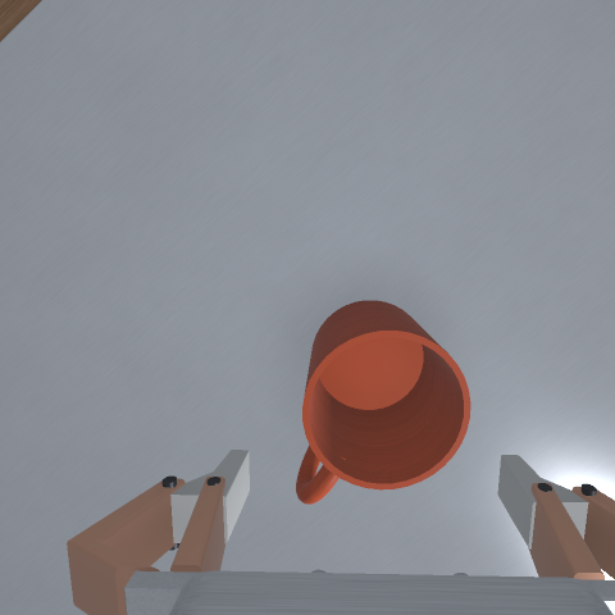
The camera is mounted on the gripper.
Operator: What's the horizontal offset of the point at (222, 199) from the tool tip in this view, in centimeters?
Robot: 8.5 cm left
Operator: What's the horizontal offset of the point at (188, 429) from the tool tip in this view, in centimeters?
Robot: 11.4 cm left
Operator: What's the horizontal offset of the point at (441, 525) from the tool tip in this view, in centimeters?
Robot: 5.3 cm right
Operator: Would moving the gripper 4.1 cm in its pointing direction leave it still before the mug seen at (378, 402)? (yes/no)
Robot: yes
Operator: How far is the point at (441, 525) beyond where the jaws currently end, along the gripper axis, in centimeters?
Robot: 10.0 cm
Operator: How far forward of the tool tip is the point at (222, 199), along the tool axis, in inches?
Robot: 3.6 in
